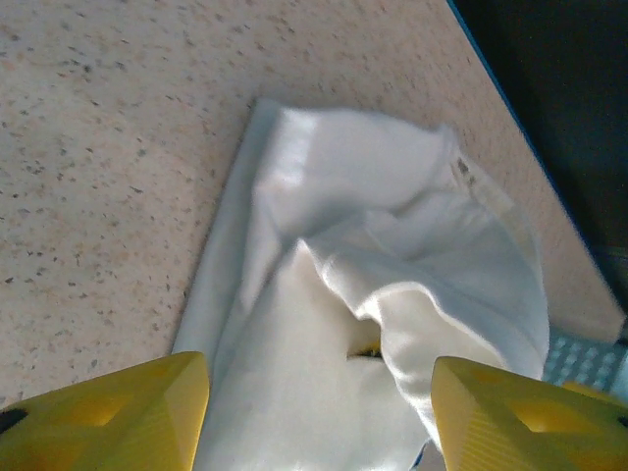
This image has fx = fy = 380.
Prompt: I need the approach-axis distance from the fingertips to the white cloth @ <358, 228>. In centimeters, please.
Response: 9.1

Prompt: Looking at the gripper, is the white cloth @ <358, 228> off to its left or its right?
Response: right

